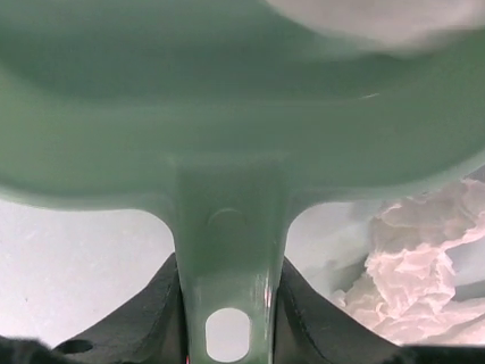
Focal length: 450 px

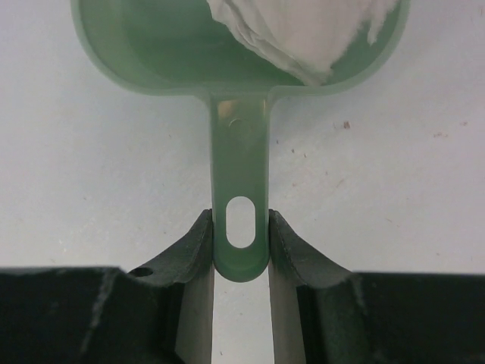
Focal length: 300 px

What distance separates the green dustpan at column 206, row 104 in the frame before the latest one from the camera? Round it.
about 11 centimeters
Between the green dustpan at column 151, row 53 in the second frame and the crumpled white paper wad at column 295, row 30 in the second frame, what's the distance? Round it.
about 8 centimeters
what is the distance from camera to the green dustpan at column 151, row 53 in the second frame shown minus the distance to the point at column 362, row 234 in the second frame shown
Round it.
about -4 centimeters
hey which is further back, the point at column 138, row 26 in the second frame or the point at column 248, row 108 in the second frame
the point at column 138, row 26 in the second frame
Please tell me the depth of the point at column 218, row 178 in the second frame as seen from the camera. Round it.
about 13 centimeters
